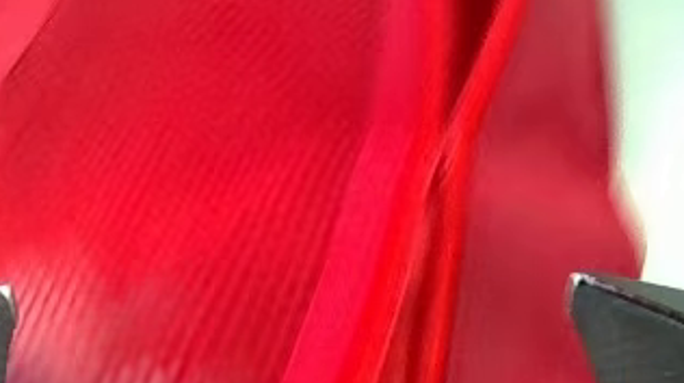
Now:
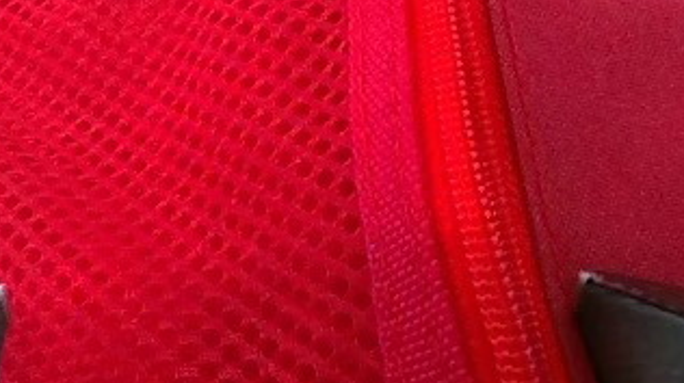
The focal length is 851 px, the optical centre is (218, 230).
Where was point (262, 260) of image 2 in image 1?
out of view
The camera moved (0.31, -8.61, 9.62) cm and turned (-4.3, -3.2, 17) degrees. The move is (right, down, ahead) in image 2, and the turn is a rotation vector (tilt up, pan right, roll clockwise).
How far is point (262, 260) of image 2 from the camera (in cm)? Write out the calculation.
Same point in image 1: out of view, so can't triangulate
Depth by eye ~ 11.1 cm
